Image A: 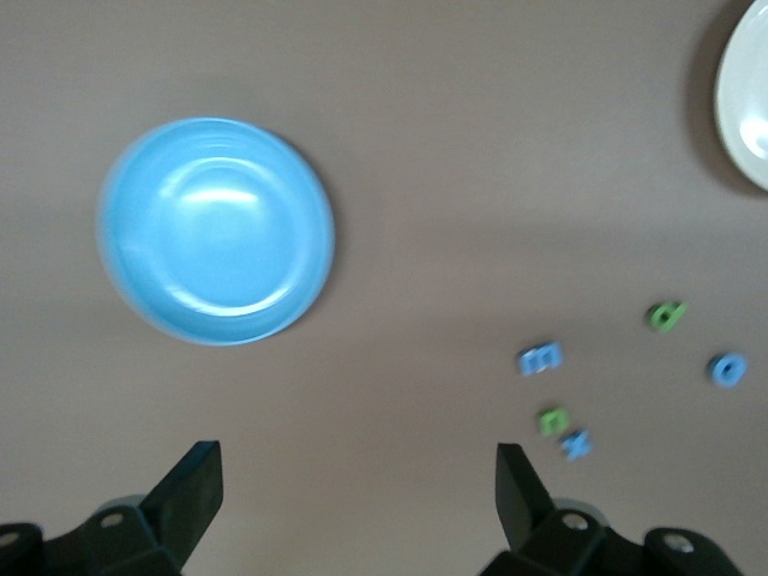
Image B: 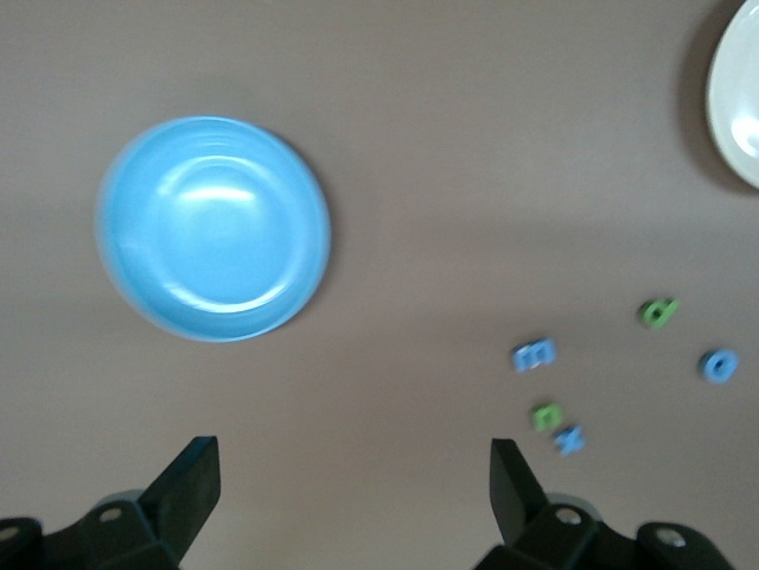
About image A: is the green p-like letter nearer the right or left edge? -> right
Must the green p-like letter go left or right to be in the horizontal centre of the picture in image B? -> left
